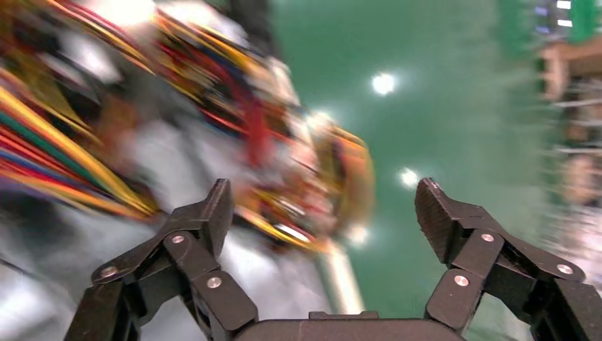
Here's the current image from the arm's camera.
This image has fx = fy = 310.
Looking through the camera, the spot at pixel (155, 252) is about 3.8 inches away.
The distance between the lens and the spot at pixel (136, 259) is 3.6 inches.
The spot at pixel (155, 252) and the spot at pixel (138, 280) sit about 0.4 inches from each other.
As the crow flies, the spot at pixel (151, 248) to the spot at pixel (518, 284) is 4.5 inches.
The spot at pixel (489, 247) appears at a camera distance of 3.8 inches.
